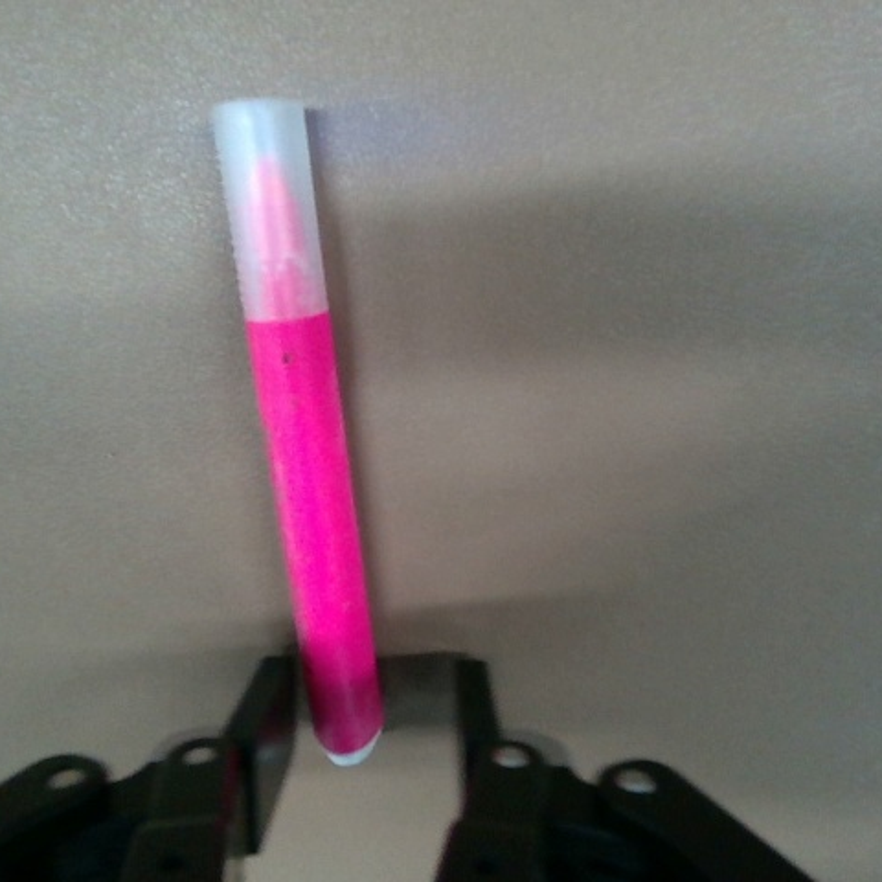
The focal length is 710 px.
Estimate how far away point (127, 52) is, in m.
0.12
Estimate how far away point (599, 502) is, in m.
0.14
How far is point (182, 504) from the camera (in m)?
0.14
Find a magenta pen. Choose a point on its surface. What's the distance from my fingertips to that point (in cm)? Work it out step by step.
Where the fingertips would meet: pixel (378, 702), depth ≈ 16.4 cm
Magenta pen: pixel (302, 462), depth ≈ 12.7 cm
Forward = object depth - fingertip depth = 12.7 - 16.4 = -3.7 cm
Right of the fingertips ≈ -1.1 cm
Down from the fingertips ≈ -5.6 cm
Straight-line distance = √(forward² + right² + down²) = √((-3.7)² + (-1.1)² + (-5.6)²) = 6.8 cm
